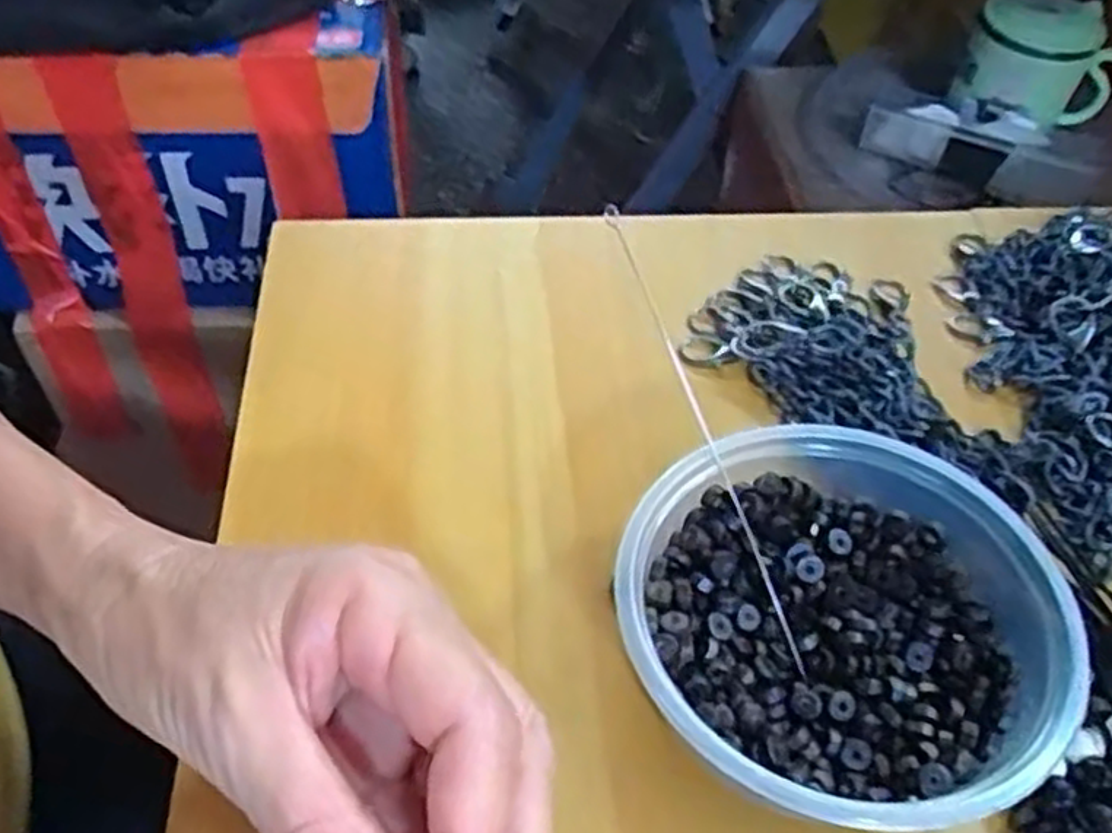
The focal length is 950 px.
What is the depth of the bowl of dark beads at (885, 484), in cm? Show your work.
Endpoints: (616, 628), (1086, 628)
Physical size ~ 12.5 cm
Size in pixels = 1086 - 616 = 470 px
Depth = focal length * physical size / size in pixels = 950 * 12.5 / 470 = 25.3 cm
